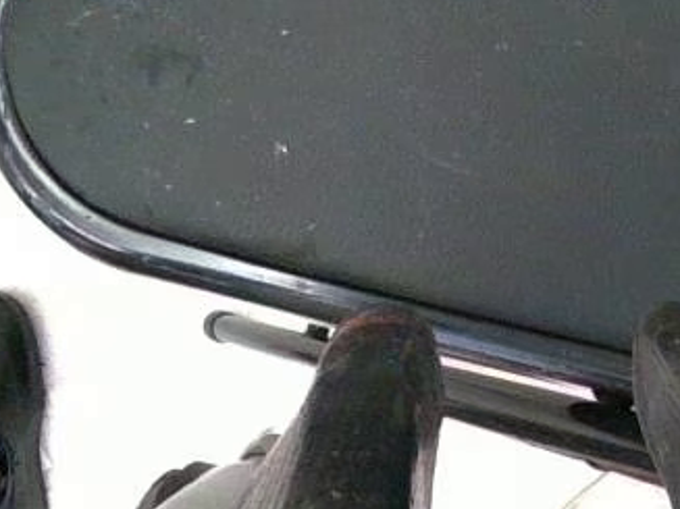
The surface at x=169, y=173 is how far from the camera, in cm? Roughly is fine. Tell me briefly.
It's about 25 centimeters away.
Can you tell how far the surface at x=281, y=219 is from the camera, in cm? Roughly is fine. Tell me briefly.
That's 24 centimeters.
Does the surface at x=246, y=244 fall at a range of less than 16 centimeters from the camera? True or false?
false
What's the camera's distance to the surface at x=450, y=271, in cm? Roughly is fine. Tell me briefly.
Its depth is about 24 centimeters.
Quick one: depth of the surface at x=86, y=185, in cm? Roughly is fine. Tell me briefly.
The camera is 25 centimeters from the surface at x=86, y=185.
